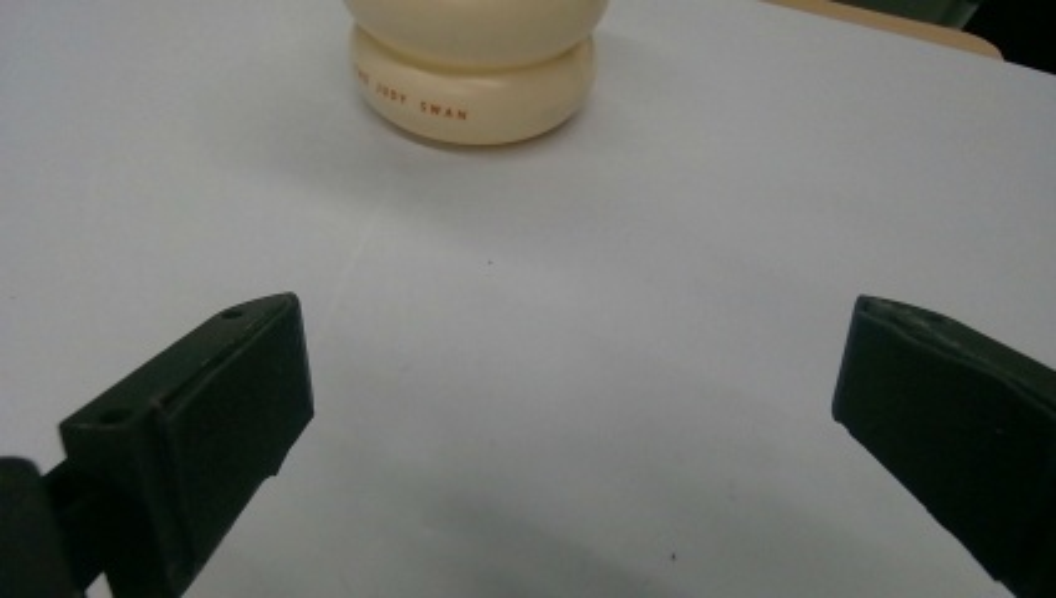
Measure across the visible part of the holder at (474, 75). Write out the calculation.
True span ≈ 8.9 cm
Edges: (357, 73), (591, 73)
Span in the image = 591 - 357 = 234 px
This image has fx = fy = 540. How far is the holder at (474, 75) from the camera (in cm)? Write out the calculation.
Depth = focal length × true span / span in the image = 540 × 8.9 / 234 = 20.5 cm
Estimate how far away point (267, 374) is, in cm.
7.5
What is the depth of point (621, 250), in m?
0.19
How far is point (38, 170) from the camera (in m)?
0.19
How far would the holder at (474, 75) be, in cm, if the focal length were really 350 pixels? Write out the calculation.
Depth = focal length × true span / span in the image = 350 × 8.9 / 234 = 13.3 cm
